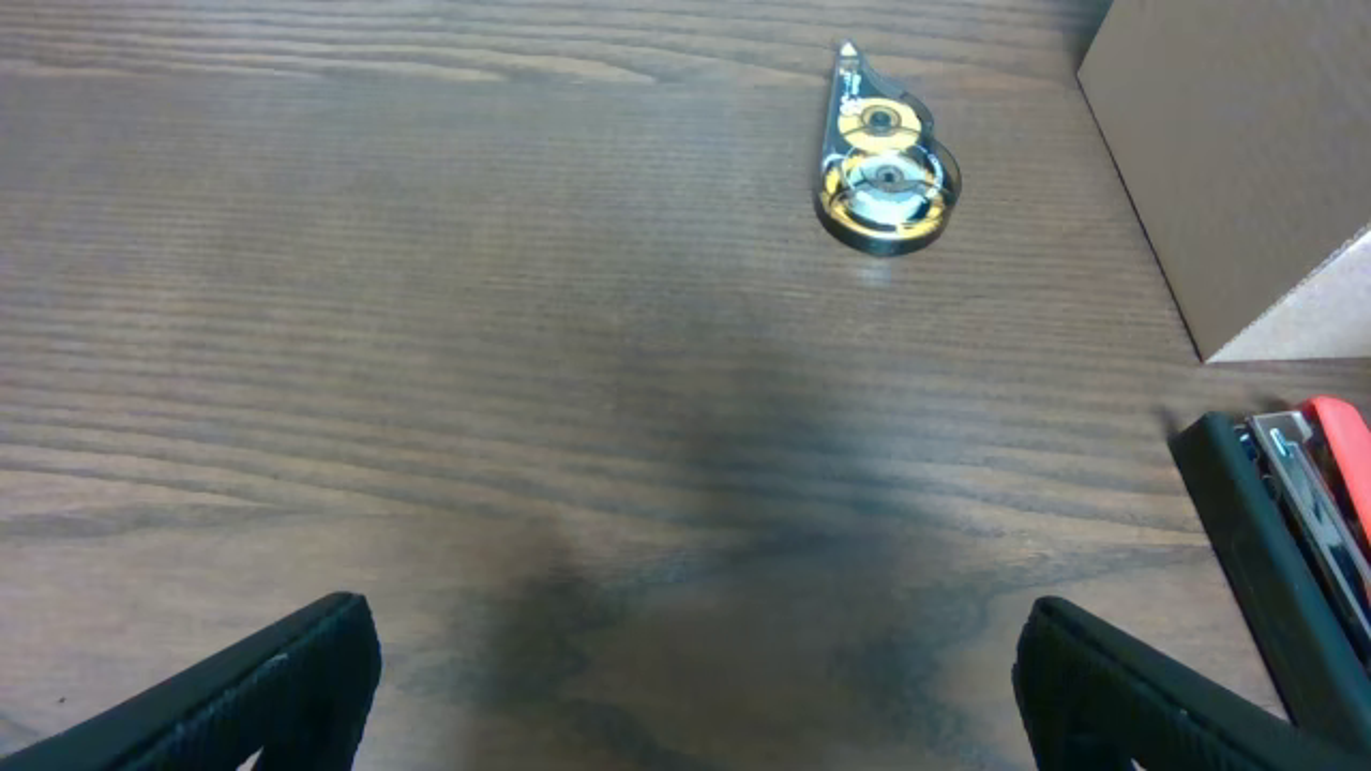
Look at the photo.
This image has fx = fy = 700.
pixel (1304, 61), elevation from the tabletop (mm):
74
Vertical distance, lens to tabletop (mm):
181
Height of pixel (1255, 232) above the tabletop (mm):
39
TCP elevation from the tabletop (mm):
82
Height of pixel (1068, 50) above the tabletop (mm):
0
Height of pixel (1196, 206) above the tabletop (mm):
26
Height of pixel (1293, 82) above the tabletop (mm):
70
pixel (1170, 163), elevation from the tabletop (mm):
23
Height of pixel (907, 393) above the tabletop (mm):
0
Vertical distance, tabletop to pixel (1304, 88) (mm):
71
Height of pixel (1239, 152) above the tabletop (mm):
46
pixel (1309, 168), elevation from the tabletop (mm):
61
